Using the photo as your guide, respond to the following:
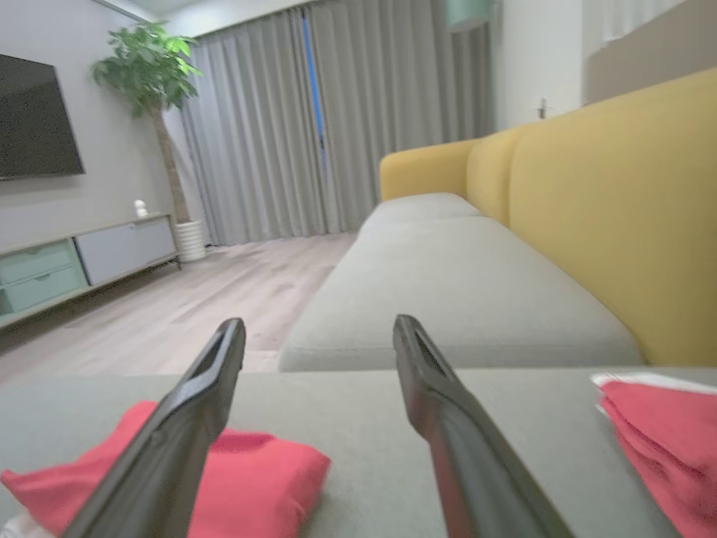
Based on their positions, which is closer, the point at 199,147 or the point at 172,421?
the point at 172,421

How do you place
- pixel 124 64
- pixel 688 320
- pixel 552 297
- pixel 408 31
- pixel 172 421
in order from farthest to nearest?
1. pixel 408 31
2. pixel 124 64
3. pixel 552 297
4. pixel 688 320
5. pixel 172 421

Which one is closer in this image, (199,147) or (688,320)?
(688,320)

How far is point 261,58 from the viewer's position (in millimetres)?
3513

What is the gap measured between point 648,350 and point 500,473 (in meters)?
0.64

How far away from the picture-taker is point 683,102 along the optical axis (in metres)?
0.54

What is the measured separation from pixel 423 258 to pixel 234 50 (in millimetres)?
3582

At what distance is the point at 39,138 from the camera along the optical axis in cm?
209.6

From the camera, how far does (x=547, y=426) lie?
31.3 centimetres

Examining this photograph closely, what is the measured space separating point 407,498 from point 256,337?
1324 millimetres

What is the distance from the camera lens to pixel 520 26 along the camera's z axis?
240.4cm

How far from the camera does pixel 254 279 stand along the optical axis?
2376 mm

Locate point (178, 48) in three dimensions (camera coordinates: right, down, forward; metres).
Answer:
(-1.472, -1.812, 2.967)

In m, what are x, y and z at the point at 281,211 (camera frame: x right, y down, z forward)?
(-0.808, -0.609, 3.854)

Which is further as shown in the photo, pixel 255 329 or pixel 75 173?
pixel 75 173

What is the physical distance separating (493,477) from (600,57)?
1783mm

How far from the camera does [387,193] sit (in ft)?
9.24

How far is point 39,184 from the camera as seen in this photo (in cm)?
213.6

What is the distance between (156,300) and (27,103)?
1.43 m

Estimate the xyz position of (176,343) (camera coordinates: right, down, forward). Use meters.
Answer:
(-0.796, 0.323, 1.510)

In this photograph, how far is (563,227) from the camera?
918 mm

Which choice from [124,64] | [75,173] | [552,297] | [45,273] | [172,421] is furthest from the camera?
[124,64]

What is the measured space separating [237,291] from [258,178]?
6.465 ft
